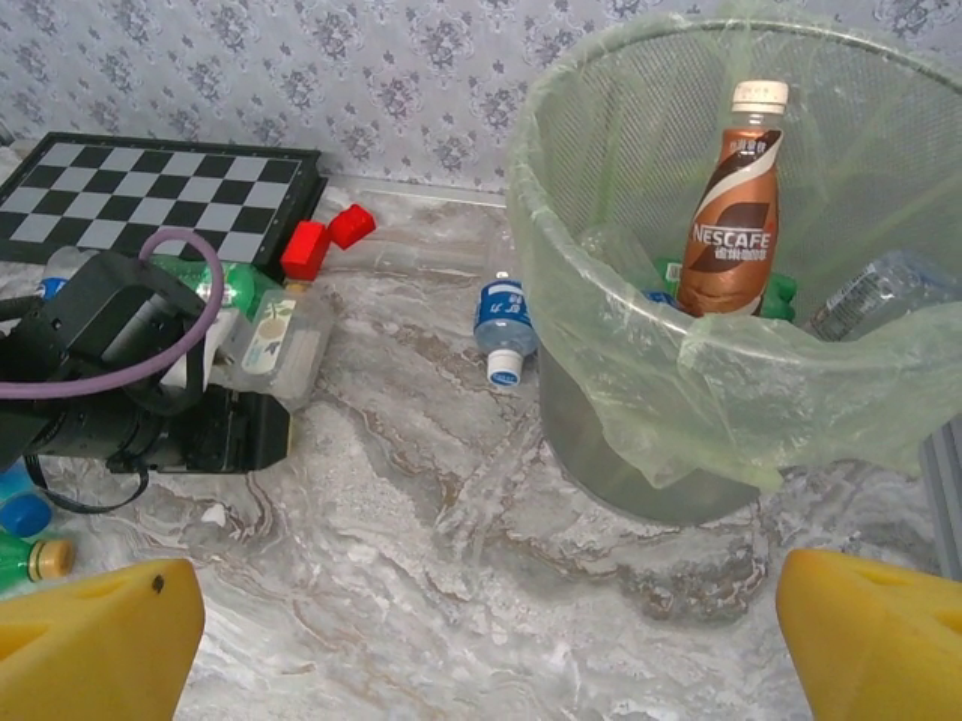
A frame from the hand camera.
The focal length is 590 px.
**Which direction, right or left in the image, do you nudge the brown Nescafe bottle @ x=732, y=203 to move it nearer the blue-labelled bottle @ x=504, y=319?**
left

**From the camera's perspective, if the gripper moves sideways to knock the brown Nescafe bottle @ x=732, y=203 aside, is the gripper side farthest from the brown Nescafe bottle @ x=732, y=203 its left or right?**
left

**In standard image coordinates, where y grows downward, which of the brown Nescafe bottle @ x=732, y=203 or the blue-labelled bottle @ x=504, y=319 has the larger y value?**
the blue-labelled bottle

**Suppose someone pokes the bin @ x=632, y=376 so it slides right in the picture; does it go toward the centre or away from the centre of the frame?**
away from the centre

